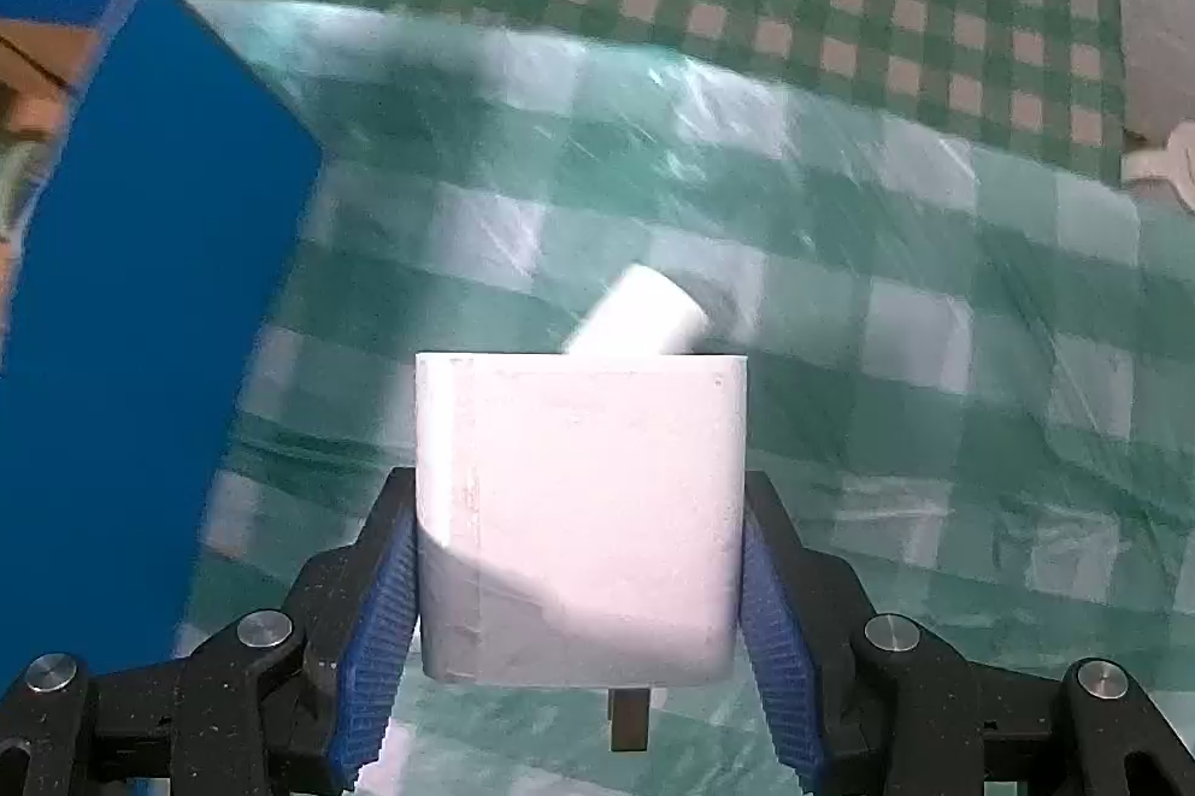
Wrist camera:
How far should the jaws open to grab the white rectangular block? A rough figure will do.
0.05 meters
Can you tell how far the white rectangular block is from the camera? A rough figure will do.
0.10 meters
